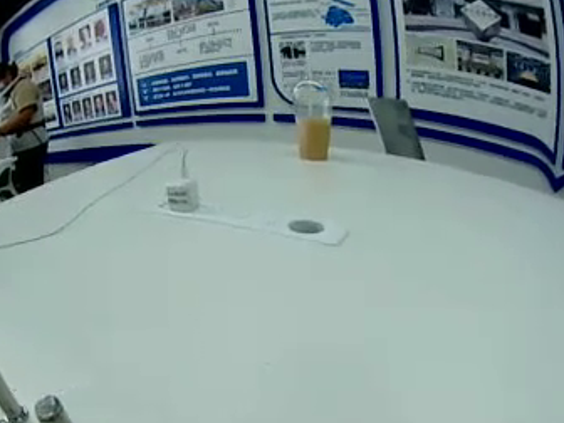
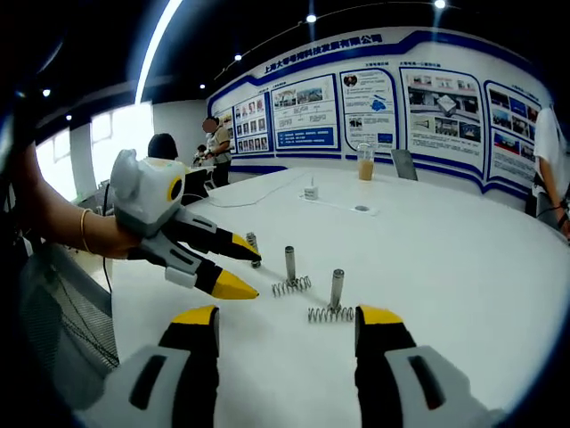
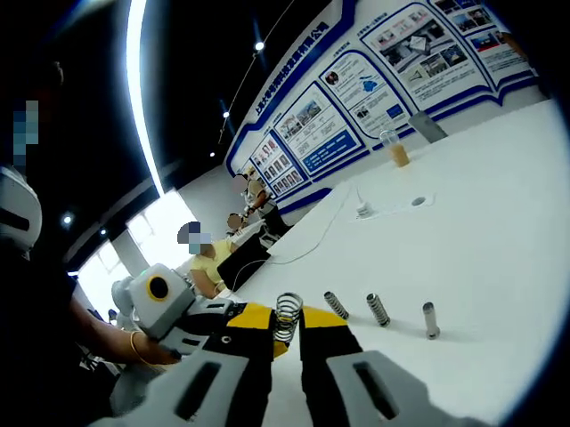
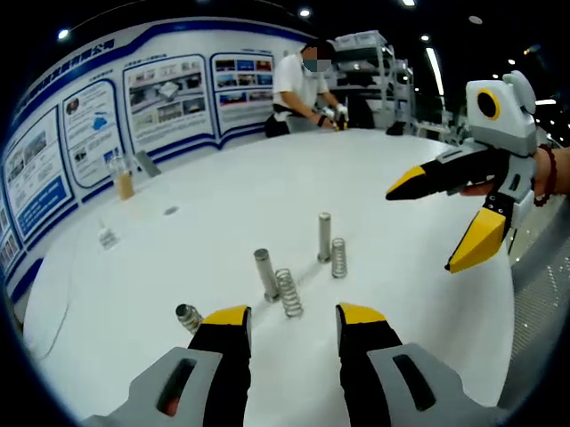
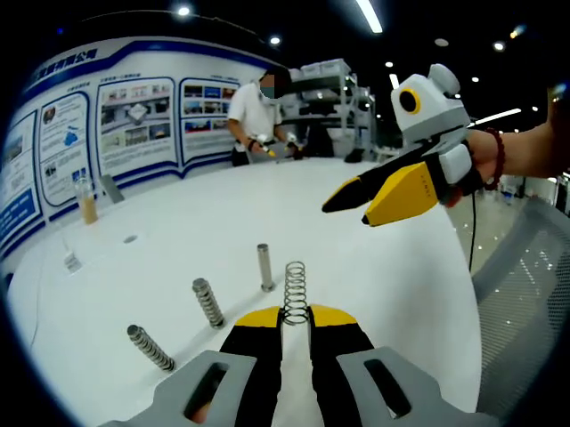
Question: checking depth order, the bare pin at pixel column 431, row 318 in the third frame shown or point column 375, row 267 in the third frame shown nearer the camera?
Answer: the bare pin at pixel column 431, row 318 in the third frame shown

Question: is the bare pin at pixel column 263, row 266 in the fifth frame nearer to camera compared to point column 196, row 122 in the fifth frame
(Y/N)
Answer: Y

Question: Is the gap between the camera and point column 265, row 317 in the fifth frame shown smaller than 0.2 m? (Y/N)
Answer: Y

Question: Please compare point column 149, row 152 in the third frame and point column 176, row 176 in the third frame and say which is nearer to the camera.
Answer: point column 149, row 152 in the third frame

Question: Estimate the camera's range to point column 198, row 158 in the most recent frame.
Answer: around 2.1 m

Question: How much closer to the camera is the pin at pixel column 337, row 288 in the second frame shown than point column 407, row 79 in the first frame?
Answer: 1.6 m

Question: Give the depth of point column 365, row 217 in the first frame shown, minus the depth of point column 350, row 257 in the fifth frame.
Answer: 0.2 m

